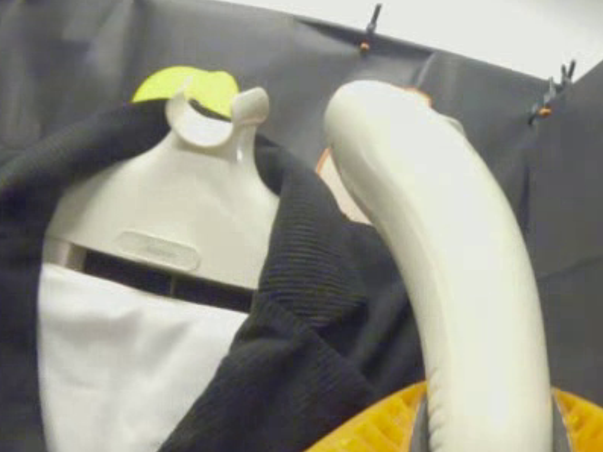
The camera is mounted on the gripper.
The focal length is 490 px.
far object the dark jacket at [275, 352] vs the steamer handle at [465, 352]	dark jacket
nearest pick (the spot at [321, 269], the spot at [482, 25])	spot at [321, 269]
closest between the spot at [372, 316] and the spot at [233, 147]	spot at [372, 316]
